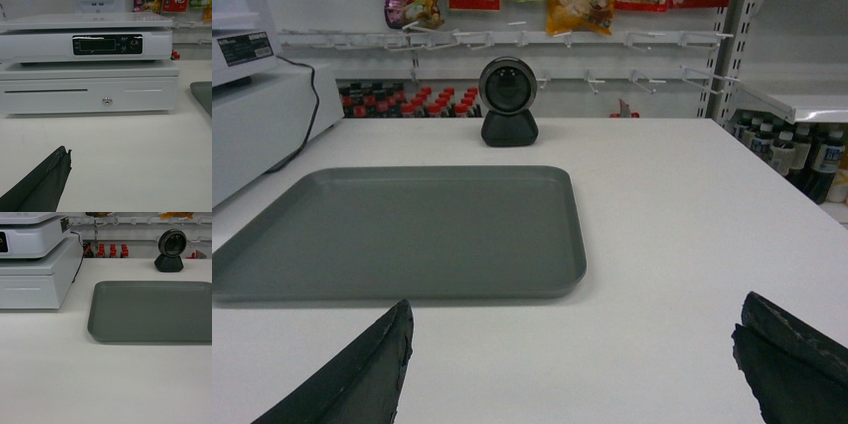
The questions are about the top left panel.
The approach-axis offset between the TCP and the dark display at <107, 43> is 28 cm.
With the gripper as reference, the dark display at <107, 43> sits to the left.
